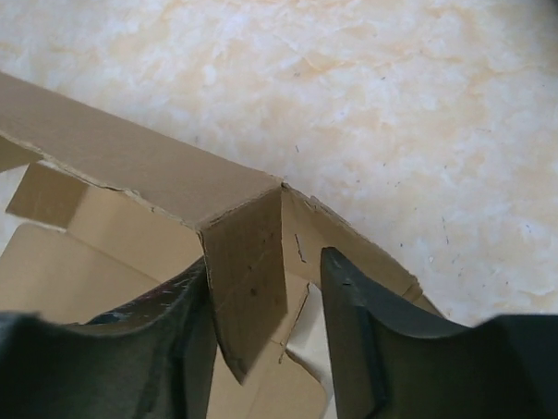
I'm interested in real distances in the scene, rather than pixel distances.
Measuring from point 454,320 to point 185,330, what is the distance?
0.886 feet

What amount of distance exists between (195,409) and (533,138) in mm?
349

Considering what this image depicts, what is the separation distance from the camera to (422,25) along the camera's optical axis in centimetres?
36.2

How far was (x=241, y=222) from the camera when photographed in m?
0.130

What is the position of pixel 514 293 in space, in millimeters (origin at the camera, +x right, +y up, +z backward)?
(189, -67, -287)

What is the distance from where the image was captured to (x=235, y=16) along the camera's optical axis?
40.8 cm

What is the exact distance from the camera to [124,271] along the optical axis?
1.146 feet

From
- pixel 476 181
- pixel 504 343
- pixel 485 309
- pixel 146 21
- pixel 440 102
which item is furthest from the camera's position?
pixel 146 21

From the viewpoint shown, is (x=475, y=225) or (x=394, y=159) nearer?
(x=475, y=225)

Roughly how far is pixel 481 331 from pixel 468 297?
289 millimetres

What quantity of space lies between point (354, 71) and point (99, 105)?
11.25 inches

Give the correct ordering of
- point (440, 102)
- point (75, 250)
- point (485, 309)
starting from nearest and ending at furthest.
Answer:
point (485, 309)
point (440, 102)
point (75, 250)

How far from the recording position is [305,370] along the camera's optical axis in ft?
0.985

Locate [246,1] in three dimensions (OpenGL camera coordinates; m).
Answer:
(-0.038, 0.238, -0.410)

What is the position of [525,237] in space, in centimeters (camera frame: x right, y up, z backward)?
(20.4, -2.3, -29.6)

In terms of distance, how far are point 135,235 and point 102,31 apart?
0.267 m

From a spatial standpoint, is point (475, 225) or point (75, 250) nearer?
point (475, 225)

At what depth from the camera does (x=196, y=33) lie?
1.349 ft

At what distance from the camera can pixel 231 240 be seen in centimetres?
12.5

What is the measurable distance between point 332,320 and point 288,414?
0.216 m

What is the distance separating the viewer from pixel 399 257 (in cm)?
31.0

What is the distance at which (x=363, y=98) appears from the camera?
0.353 meters

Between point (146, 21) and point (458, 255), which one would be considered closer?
point (458, 255)
